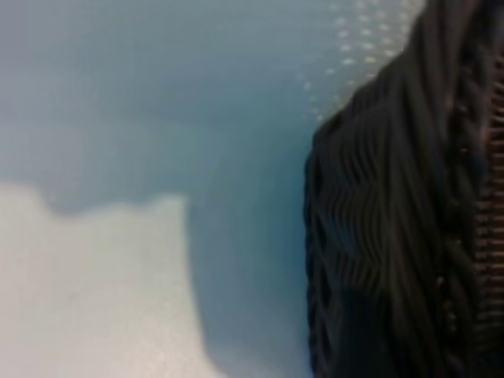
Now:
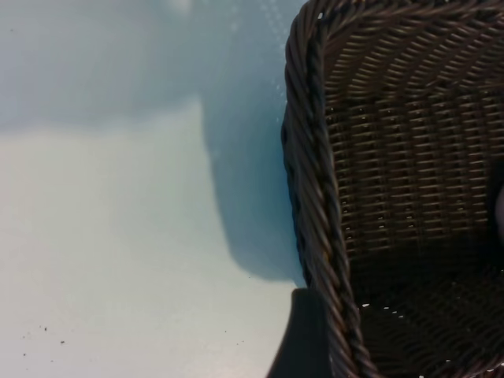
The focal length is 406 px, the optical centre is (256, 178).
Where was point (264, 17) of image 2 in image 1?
out of view
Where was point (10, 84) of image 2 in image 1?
out of view
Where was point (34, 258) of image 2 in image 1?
out of view
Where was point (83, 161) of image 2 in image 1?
out of view
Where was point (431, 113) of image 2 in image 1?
out of view
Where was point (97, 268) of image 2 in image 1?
out of view
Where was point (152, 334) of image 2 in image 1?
out of view
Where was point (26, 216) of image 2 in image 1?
out of view
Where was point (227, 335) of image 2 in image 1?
out of view
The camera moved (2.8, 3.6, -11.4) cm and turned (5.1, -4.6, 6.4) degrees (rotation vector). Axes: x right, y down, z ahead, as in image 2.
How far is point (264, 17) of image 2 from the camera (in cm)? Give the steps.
In image 1: out of view, so can't triangulate
Depth ≈ 24.6 cm
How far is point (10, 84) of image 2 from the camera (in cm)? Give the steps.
In image 1: out of view, so can't triangulate
Depth ≈ 20.1 cm
